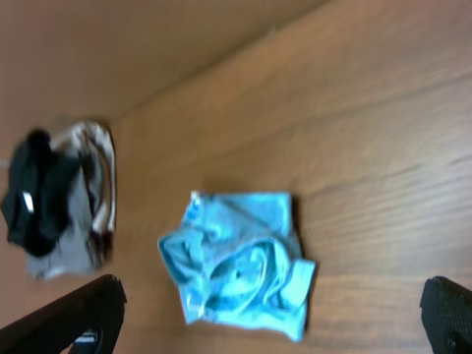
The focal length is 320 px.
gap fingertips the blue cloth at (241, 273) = 35.7 centimetres
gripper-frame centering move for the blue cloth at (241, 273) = left 4.4 centimetres / down 23.1 centimetres
